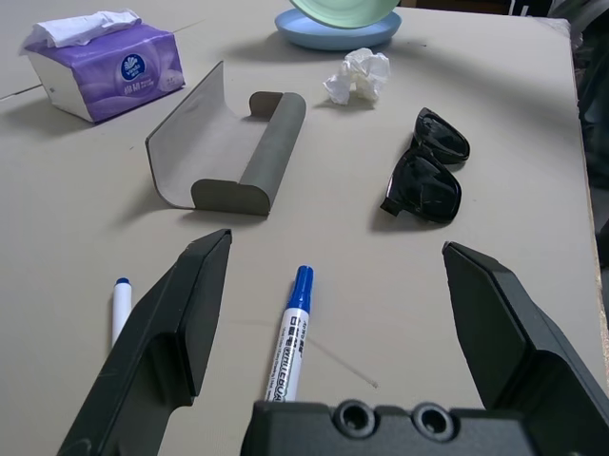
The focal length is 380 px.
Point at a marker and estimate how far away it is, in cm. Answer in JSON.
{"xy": [282, 389], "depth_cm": 17.6}
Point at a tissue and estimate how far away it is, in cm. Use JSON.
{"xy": [364, 66], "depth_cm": 38.6}
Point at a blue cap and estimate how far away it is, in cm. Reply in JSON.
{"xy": [303, 284], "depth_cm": 22.1}
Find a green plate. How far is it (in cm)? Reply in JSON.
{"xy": [352, 19], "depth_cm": 53.0}
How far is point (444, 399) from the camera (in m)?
0.182
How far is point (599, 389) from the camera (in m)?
0.070
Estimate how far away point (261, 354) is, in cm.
20.0
